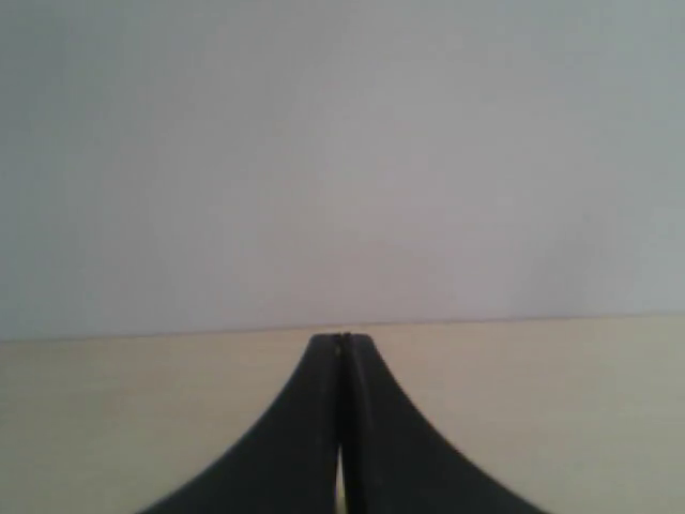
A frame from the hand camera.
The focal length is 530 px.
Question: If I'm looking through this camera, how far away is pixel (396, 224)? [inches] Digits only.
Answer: 25

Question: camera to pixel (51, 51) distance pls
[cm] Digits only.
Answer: 52

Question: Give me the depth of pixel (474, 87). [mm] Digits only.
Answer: 568

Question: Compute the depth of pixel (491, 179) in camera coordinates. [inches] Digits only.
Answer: 25

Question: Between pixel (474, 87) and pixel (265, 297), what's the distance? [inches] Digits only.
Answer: 14

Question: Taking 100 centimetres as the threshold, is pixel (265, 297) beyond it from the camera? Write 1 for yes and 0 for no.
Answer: 0

